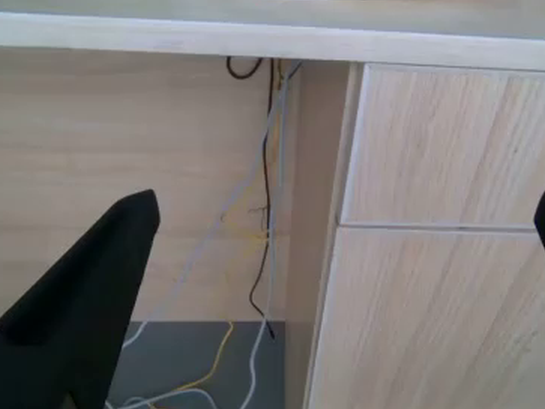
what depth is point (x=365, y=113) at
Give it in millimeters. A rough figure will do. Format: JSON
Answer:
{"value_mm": 318}
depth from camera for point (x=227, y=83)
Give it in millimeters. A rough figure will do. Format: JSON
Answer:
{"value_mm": 848}
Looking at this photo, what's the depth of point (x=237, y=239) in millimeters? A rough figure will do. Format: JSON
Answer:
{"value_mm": 1064}
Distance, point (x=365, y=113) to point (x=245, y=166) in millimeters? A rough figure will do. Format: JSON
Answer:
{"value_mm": 637}
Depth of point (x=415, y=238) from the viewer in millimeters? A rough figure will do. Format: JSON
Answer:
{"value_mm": 387}
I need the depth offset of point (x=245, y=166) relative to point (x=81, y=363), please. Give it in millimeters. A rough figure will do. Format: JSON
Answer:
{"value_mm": 858}
